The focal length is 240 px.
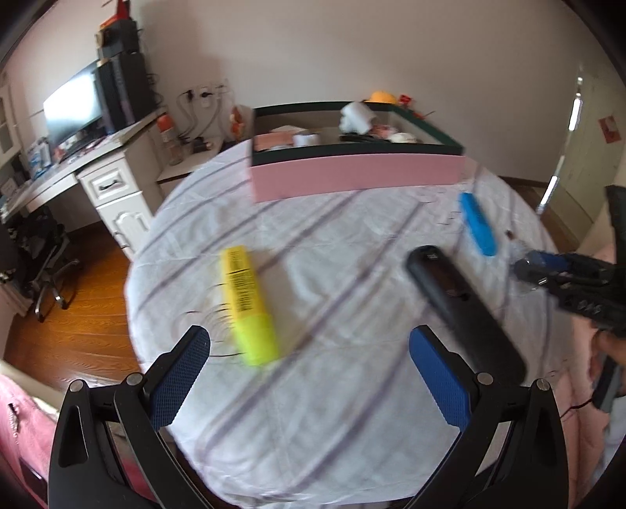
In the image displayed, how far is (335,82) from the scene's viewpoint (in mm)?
1072

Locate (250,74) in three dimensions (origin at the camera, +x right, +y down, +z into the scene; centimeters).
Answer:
(-30.0, -96.1, 97.6)

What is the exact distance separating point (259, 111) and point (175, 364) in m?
0.44

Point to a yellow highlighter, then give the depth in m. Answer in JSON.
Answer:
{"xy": [248, 305], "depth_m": 0.159}

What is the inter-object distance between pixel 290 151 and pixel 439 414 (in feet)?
0.86

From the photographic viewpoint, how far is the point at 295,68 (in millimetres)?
988

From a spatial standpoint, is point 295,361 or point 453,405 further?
point 295,361

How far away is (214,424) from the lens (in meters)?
0.12

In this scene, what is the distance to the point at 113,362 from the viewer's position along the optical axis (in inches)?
30.35

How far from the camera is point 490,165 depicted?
5.124 ft

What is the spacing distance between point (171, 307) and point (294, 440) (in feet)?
0.45

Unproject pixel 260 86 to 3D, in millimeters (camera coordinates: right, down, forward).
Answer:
(-250, -915, 1039)

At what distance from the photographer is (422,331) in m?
0.10

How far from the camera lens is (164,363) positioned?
0.239 ft

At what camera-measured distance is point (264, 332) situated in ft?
0.48

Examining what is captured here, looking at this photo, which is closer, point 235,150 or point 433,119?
point 235,150

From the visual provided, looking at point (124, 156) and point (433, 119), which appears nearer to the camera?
point (124, 156)

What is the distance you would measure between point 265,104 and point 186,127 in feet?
1.51
